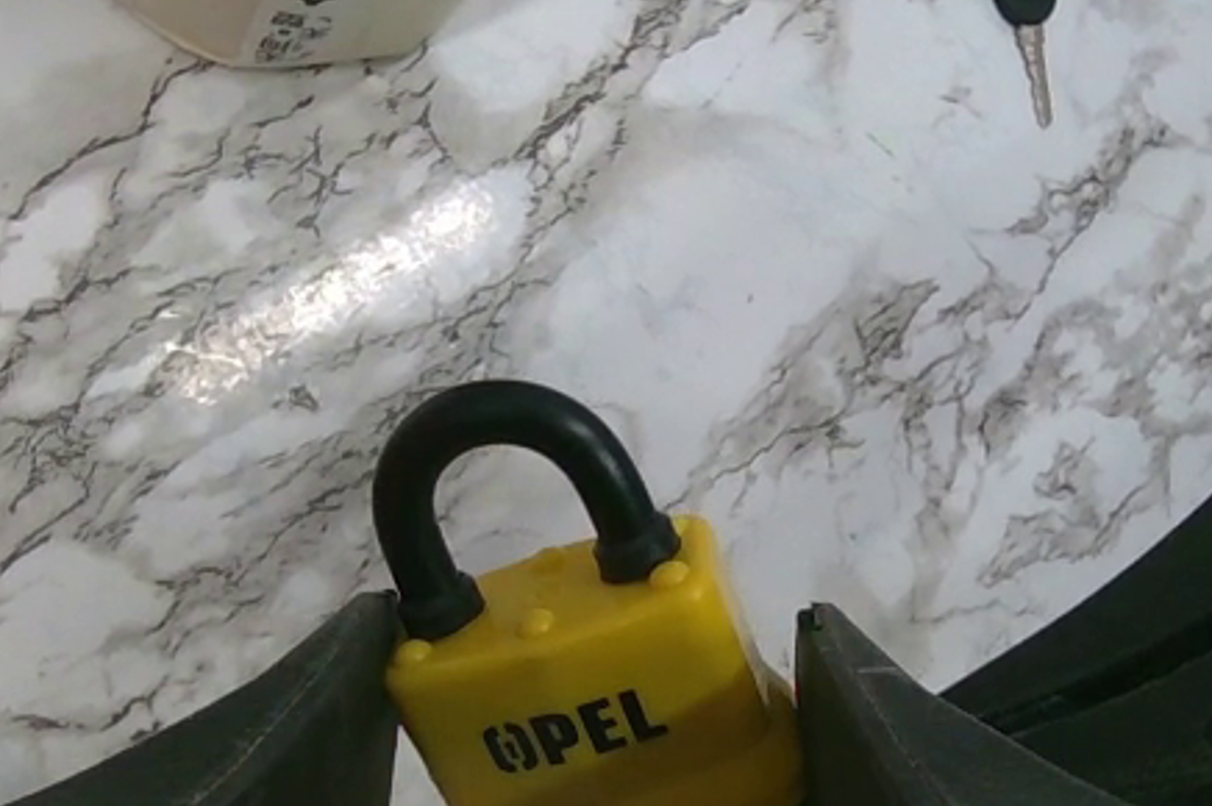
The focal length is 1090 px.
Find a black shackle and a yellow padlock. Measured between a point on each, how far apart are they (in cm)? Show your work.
Black shackle: at (468, 418), depth ≈ 12.7 cm
Yellow padlock: at (599, 718), depth ≈ 13.1 cm
Offset across the image ≈ 3.9 cm
Depth offset = 13.1 - 12.7 = 0.4 cm
Total distance = √(offset across the image² + depth offset²) = √(3.9² + 0.4²) = 3.9 cm
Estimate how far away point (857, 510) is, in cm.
34.0
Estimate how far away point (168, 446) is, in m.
0.247
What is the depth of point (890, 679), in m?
0.112
